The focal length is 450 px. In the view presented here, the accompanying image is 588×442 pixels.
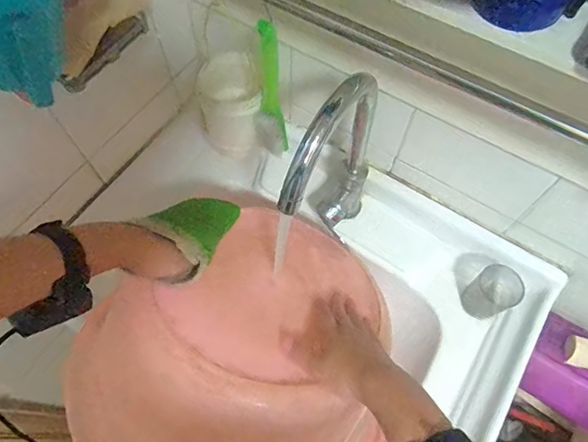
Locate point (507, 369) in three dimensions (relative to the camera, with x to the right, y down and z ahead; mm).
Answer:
(305, 211, 634)

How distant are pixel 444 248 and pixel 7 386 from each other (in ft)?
2.60

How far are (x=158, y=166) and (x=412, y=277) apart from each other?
48.1 centimetres

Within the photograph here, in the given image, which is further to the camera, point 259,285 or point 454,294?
point 454,294

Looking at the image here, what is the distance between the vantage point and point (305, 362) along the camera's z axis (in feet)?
1.48

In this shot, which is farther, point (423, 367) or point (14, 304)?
point (423, 367)

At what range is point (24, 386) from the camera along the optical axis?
0.80 meters

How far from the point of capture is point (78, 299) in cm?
44.1

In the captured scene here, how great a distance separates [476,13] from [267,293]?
1.177ft

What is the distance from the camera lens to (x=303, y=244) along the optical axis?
24.36 inches

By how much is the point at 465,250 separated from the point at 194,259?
1.529 feet

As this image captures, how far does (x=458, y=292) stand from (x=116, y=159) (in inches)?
23.77

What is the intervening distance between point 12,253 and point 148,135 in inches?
17.89

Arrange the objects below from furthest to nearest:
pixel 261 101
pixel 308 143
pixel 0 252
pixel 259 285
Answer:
pixel 261 101 → pixel 259 285 → pixel 308 143 → pixel 0 252

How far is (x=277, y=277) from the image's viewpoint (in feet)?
1.84

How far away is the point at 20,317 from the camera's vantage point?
1.325 ft

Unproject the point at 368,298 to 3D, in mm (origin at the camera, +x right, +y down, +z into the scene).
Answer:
(98, 101, 585)

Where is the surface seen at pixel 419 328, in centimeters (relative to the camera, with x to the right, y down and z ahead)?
(18.9, 16.3, 67.3)

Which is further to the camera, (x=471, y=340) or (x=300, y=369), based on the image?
(x=471, y=340)

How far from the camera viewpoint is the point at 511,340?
655 mm

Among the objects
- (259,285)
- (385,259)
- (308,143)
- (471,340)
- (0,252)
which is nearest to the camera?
(0,252)

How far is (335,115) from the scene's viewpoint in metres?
0.41

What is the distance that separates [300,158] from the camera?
416 mm
